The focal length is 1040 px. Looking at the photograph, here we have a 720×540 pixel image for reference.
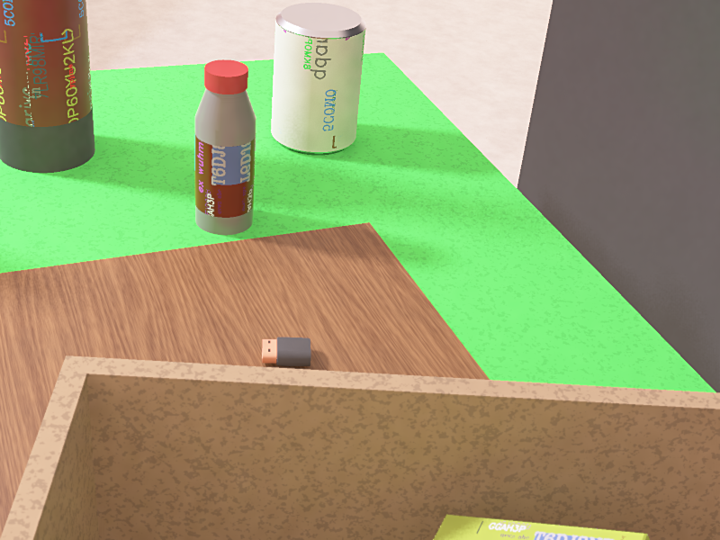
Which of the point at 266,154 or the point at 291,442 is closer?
the point at 291,442

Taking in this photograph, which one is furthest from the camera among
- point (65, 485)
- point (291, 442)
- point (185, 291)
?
point (185, 291)

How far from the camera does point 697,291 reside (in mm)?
974

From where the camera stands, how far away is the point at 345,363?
646mm

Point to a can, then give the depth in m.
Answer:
(317,77), 0.837 m

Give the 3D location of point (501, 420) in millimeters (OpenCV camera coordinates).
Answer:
(62, 66, 451)

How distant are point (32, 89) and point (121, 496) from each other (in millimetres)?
409

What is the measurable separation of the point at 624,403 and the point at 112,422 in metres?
0.221

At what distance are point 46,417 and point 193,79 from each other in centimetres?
62.9

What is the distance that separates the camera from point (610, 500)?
47.9cm

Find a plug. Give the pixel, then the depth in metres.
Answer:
(286, 351), 0.634 metres

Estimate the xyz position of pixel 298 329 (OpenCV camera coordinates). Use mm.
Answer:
(-40, 39, 671)

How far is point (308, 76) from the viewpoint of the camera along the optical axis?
2.746 ft

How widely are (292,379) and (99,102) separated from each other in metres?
0.566

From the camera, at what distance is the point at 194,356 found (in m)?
0.639

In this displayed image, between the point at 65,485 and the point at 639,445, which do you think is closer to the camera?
the point at 65,485

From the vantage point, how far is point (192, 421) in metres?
0.449

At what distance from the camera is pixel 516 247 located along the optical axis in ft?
2.568

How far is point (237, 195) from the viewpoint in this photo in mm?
746

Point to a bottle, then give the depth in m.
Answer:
(225,150), 0.723 m
